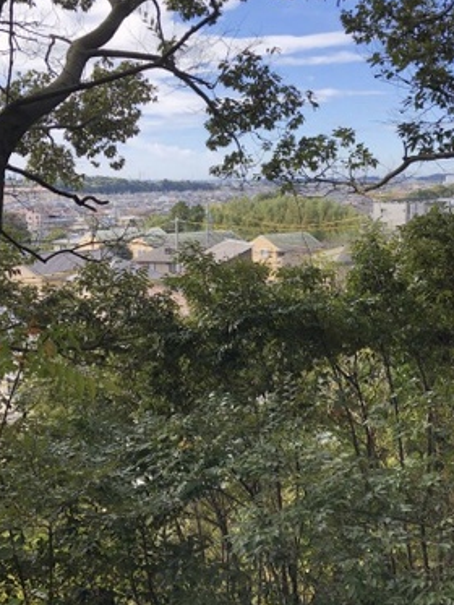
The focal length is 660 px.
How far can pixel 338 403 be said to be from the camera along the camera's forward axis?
13.8 ft

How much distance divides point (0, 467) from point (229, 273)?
2.11 metres

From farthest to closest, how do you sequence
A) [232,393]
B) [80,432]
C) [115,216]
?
[115,216] → [232,393] → [80,432]

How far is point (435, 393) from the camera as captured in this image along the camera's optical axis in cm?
299

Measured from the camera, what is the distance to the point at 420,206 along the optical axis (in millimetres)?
4631

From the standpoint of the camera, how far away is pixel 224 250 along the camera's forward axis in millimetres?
5059

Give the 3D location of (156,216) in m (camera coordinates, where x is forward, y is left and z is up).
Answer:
(5.71, 0.60, 0.74)

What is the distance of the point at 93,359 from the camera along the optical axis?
470cm

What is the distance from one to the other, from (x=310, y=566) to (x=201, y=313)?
1.98 metres

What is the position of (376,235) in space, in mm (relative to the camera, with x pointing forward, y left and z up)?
(4661, -1083, 479)

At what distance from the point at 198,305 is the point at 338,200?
124cm

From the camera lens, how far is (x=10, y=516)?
280 centimetres

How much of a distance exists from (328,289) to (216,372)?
1.01 meters

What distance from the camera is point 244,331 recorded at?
4318mm

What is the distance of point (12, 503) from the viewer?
286 centimetres

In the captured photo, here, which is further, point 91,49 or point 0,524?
point 91,49

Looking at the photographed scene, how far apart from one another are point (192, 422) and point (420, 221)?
2.25 meters

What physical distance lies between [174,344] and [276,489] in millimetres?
1504

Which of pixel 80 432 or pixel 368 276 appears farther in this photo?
pixel 368 276

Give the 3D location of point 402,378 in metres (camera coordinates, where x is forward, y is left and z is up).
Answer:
(4.54, -1.24, -0.54)

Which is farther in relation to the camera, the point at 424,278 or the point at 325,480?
the point at 424,278

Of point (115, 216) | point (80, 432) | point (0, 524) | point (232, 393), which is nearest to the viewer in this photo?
point (0, 524)

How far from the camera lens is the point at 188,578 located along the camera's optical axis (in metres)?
3.02
